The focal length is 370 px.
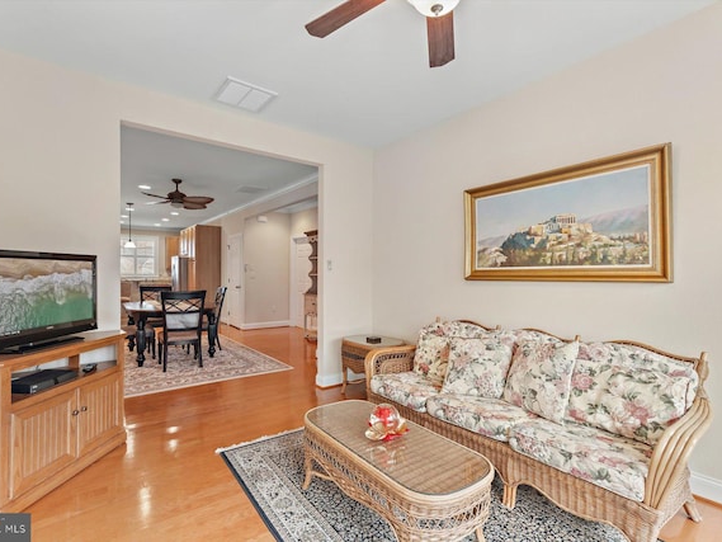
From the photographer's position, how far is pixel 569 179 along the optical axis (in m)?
2.63

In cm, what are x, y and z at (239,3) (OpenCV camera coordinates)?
(-68, -148, 202)

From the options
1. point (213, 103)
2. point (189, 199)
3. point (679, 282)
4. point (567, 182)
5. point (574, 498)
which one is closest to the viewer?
point (574, 498)

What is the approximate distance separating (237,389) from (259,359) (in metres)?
1.27

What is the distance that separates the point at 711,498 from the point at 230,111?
4.27 meters

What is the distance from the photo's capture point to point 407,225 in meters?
3.92

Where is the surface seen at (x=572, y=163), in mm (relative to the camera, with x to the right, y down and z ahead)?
(1492, -762, 2650)

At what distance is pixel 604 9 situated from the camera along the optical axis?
2.10 m

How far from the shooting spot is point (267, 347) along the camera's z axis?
19.7 ft

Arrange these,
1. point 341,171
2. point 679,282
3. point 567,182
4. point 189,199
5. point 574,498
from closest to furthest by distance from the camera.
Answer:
point 574,498, point 679,282, point 567,182, point 341,171, point 189,199

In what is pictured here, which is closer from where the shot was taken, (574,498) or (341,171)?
(574,498)

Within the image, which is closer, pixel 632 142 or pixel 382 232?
pixel 632 142

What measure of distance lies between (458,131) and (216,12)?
2.20 metres

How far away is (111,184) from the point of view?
2743 millimetres

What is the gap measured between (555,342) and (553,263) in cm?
59

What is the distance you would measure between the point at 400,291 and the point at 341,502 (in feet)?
7.68

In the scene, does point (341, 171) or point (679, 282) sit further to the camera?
point (341, 171)

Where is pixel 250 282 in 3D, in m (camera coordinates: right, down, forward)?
(-2.39, 0.25, 7.86)

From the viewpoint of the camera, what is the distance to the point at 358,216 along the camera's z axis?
4.27m

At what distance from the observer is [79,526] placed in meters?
1.73

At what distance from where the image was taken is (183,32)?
2.24m

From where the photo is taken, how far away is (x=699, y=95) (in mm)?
2136

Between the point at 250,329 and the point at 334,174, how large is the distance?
16.0 feet
